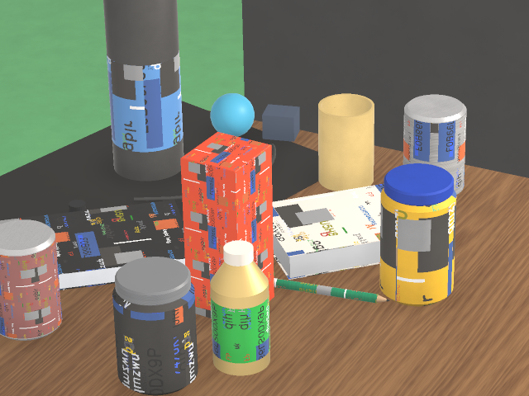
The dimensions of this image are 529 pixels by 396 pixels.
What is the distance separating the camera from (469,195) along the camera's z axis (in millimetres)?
2214

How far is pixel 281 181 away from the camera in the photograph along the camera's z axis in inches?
88.79

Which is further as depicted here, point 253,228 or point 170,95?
point 170,95

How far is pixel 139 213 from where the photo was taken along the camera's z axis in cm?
214.5

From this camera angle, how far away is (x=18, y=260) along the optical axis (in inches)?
74.53

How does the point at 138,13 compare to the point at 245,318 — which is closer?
the point at 245,318

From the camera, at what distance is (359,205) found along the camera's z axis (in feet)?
7.00

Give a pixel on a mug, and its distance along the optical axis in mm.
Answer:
(345, 142), 2197 mm

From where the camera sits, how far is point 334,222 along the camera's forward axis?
6.885 ft

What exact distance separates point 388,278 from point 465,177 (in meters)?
0.31

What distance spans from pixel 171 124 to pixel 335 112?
20.0cm

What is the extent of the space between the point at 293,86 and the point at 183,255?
0.70m

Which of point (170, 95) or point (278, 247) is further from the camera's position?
point (170, 95)

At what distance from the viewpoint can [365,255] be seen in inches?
81.26

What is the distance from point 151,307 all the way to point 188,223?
162 mm

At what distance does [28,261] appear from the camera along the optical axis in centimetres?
189.6

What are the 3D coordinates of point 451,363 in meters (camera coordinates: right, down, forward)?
(0.192, 0.170, 1.889)

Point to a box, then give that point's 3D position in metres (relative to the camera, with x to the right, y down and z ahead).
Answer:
(226, 208), at (-0.040, 0.011, 1.898)

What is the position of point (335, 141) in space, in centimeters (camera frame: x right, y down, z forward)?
(8.5, -6.8, 220.0)
